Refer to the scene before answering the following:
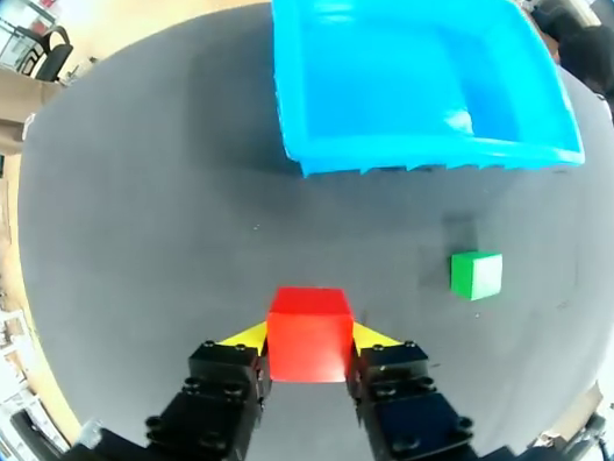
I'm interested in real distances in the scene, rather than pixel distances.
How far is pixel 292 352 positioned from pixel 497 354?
0.219 metres

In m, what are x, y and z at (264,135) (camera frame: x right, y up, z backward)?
(-0.030, 0.066, -0.160)

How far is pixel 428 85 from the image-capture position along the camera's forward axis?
5.97 inches

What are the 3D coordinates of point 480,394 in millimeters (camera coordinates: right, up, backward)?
(180, -169, -162)

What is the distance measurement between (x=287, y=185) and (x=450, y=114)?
14.0 cm

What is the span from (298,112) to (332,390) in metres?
0.189

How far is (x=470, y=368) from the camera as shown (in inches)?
6.35

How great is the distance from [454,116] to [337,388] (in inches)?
9.15

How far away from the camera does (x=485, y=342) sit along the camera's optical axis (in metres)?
0.161

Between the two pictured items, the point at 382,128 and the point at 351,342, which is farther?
the point at 382,128

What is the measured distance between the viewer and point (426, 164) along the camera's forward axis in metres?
0.152

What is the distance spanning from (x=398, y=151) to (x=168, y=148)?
6.47 inches

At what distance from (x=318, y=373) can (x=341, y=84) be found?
0.175 m

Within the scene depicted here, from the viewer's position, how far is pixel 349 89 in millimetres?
153

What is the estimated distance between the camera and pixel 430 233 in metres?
0.160

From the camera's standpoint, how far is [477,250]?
15.9cm

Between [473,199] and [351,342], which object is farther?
[473,199]

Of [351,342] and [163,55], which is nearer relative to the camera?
[351,342]

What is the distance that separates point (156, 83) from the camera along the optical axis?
160 millimetres

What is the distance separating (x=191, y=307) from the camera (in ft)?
0.536

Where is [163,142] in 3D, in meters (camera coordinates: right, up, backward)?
(-0.114, 0.070, -0.161)
